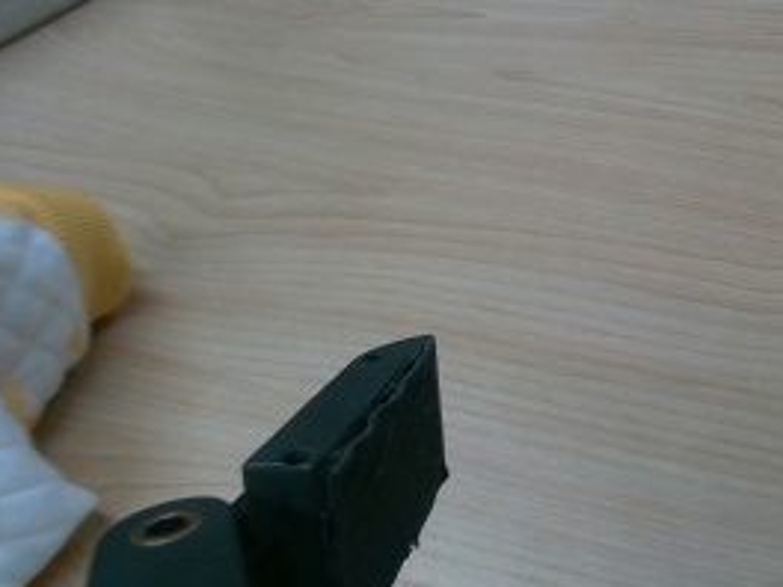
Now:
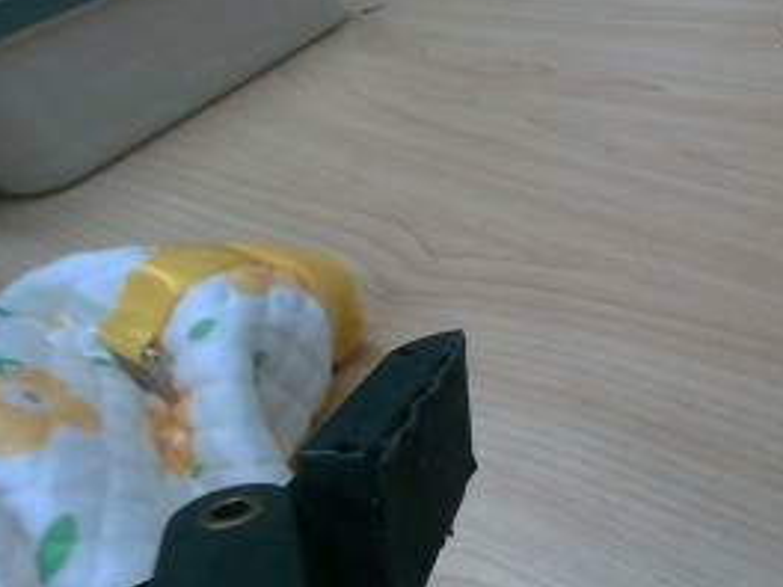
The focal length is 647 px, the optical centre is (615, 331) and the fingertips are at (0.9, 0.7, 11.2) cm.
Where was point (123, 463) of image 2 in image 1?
out of view
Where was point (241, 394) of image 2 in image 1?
out of view
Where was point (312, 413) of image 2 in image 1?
[66, 364]
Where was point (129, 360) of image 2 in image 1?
out of view
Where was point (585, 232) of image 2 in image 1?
[394, 158]
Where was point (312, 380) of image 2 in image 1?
[56, 324]
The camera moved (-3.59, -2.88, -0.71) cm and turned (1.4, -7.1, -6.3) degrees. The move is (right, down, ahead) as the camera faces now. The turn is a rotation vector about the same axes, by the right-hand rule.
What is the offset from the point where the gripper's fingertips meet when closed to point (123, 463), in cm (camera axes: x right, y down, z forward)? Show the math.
Same point in image 1: out of view, so can't triangulate
Depth by eye: about 15.7 cm
Right of the camera: about -12.1 cm
Down from the camera: about 3.3 cm
From the fingertips = (right, down, depth) - fingertips = (-12.1, 3.3, 15.7) - (0.9, 0.7, 11.2) = (-13.0, 2.6, 4.5) cm
Is that point where the fingertips would close? no
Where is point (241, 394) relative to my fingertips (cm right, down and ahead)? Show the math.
Same point in image 1: out of view, so can't triangulate
Depth by eye: about 17.0 cm
Right of the camera = (x - centre x) * depth / focal length = (241 - 615) * 17.0 / 647 = -9.8 cm
Down from the camera = (y - centre y) * depth / focal length = (394 - 331) * 17.0 / 647 = 1.7 cm
From the fingertips = (right, down, depth) - fingertips = (-9.8, 1.7, 17.0) - (0.9, 0.7, 11.2) = (-10.7, 1.0, 5.8) cm
Is that point where the fingertips would close? no
